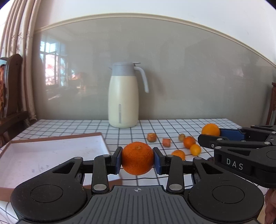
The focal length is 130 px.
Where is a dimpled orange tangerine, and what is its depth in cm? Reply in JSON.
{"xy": [137, 161], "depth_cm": 11.7}
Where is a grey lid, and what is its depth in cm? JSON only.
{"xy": [123, 69], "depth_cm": 49.1}
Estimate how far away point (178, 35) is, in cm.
57.9
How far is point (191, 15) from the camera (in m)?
0.545
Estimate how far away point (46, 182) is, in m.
0.054
